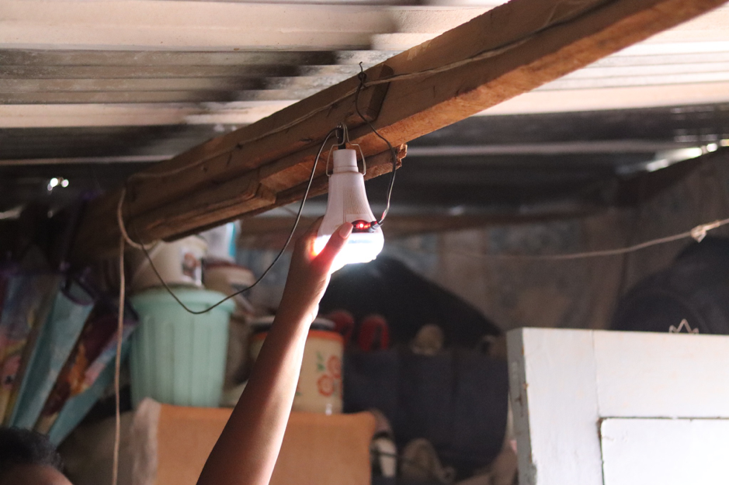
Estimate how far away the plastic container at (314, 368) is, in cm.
278.4
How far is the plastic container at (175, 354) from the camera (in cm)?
272.3
